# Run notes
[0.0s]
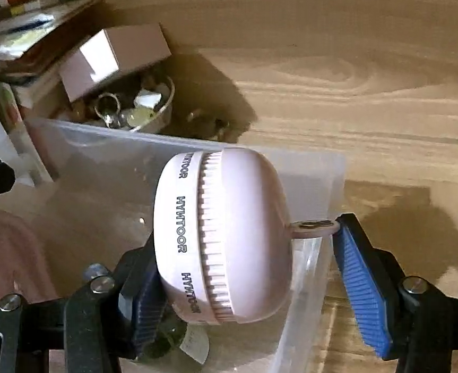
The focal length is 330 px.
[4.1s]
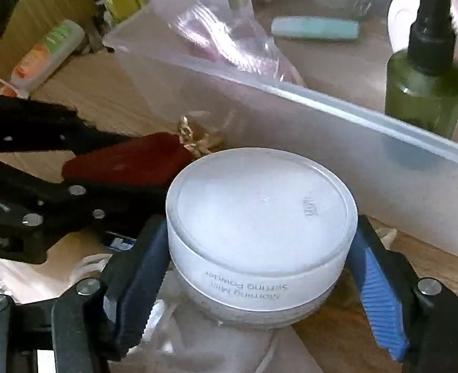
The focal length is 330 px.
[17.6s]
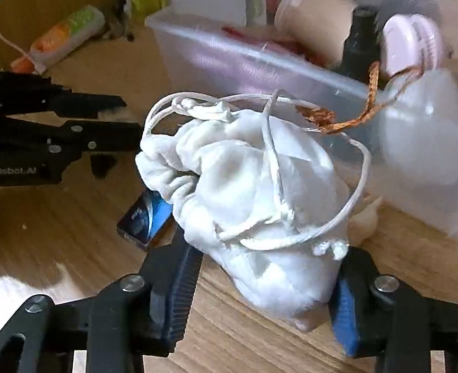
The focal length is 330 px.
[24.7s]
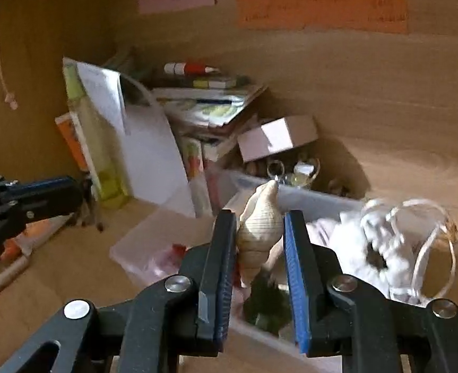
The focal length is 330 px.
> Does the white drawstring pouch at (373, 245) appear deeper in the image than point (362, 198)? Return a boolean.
false
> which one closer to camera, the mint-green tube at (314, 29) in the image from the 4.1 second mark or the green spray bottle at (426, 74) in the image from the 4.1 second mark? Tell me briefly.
The green spray bottle.
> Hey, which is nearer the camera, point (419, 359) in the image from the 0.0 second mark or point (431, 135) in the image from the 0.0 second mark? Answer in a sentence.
I'd say point (419, 359) in the image from the 0.0 second mark.
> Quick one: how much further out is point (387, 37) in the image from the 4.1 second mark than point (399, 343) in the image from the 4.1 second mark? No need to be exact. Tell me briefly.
Roughly 16 cm farther from the camera.
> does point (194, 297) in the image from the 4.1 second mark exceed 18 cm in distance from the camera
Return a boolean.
false
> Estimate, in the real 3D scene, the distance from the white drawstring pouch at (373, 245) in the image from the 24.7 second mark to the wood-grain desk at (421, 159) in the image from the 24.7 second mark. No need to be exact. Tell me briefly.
Roughly 20 cm.
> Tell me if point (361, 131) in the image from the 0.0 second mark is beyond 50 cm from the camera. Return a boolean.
false
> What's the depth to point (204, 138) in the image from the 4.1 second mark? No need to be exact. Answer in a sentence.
It's about 20 cm away.
